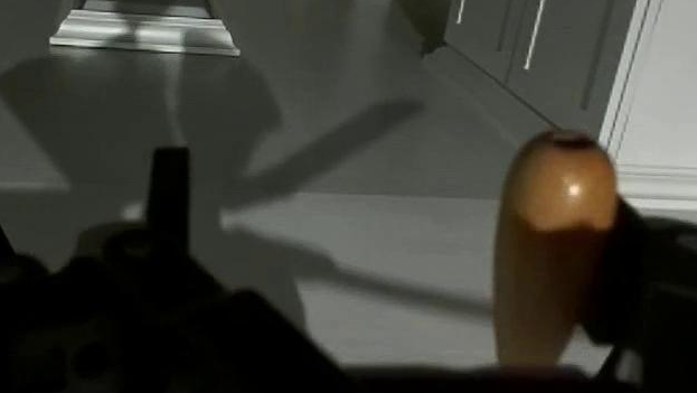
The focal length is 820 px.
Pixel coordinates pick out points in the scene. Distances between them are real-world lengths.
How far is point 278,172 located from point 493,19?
2.809 feet

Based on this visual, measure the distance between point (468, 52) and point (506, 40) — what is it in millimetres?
197

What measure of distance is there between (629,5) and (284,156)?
0.699 metres

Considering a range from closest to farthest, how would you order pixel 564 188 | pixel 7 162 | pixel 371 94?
pixel 564 188, pixel 7 162, pixel 371 94

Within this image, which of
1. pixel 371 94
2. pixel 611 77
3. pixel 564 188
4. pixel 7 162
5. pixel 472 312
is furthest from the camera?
pixel 371 94

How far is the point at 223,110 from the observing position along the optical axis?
5.831ft

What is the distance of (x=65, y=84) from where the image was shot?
71.23 inches

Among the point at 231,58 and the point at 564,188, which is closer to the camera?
the point at 564,188

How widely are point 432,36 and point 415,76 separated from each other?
0.464 meters

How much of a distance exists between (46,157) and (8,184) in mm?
123

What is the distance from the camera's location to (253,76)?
202.0 cm

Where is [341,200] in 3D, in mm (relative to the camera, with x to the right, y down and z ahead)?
(-14, 7, 1443)

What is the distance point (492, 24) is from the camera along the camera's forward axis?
82.19 inches

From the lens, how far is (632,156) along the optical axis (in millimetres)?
1685

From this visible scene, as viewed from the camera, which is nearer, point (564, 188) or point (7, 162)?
point (564, 188)

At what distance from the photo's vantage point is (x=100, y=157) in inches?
57.78

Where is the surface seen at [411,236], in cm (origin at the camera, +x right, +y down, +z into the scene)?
(9.7, 6.3, 136.3)

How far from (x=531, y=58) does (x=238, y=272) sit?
100.9cm

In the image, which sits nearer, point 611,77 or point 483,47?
point 611,77

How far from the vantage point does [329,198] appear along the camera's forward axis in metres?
1.445

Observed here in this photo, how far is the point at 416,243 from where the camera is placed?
135.0 centimetres

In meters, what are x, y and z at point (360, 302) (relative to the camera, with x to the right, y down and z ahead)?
(0.014, 0.146, 1.173)

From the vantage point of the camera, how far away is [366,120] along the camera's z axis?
1833 millimetres
